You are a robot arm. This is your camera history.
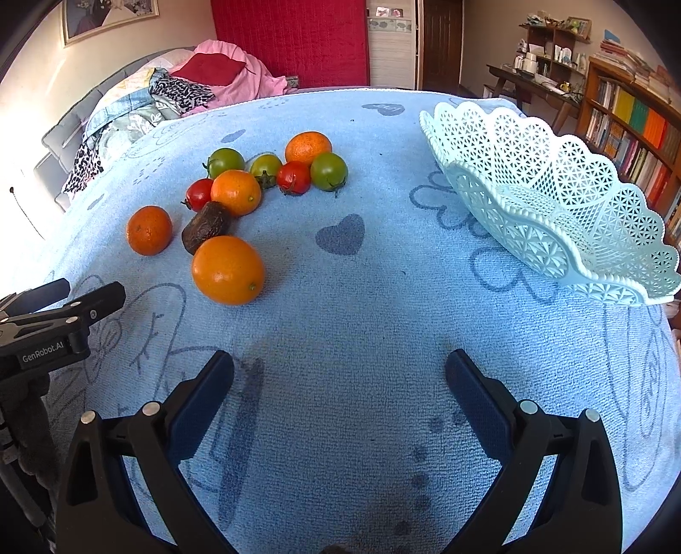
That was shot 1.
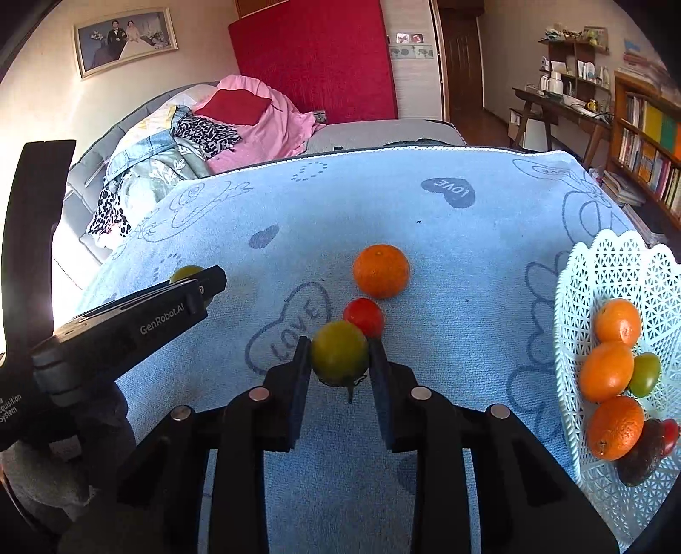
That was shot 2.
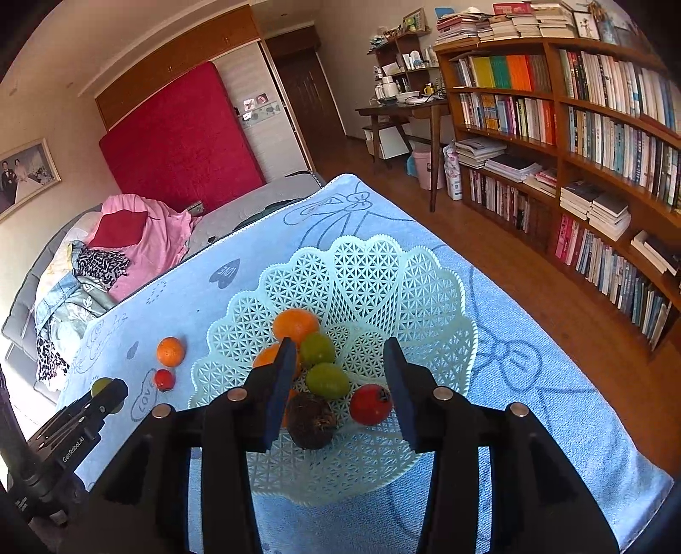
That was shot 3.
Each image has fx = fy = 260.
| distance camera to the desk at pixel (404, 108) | 139.7 cm |
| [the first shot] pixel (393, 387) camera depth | 10.8 cm |
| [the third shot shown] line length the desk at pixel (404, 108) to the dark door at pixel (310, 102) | 400.7 cm |
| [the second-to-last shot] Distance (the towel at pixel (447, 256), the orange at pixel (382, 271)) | 7.0 cm |
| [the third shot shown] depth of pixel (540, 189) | 94.8 cm |
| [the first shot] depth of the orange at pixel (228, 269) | 11.9 cm |
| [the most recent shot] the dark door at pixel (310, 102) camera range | 439.5 cm |
